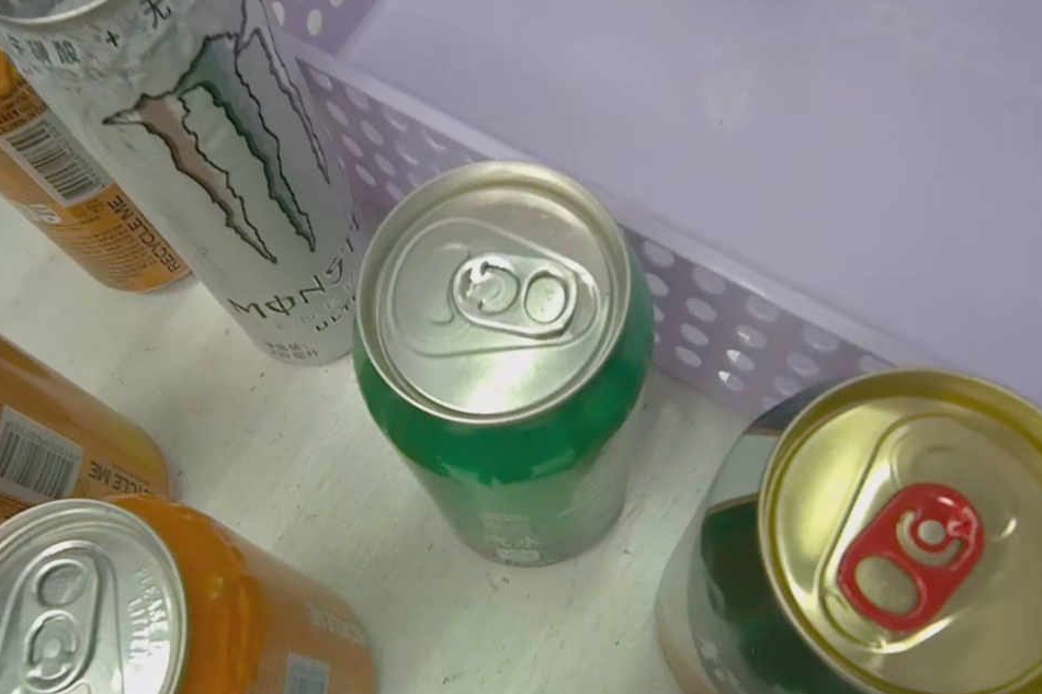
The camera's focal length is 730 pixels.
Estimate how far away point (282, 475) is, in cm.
26.1
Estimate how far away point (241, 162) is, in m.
0.178
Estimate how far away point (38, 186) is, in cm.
23.3
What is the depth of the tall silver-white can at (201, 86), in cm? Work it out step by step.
True size ≈ 4.9 cm
Endpoints: (94, 153), (280, 38)
Apparent size = √((280 − 94)² + (153 − 38)²) = 219 px
Depth = focal length × true size / apparent size = 730 × 4.9 / 219 = 16.3 cm
